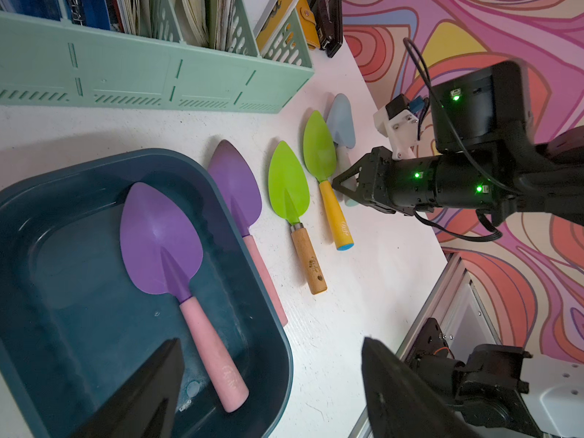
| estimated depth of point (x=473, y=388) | 342 mm |
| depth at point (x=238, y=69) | 251 mm |
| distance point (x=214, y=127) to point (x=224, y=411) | 296 mm |
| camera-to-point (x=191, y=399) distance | 230 mm |
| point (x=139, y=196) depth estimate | 220 mm |
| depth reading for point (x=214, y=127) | 304 mm |
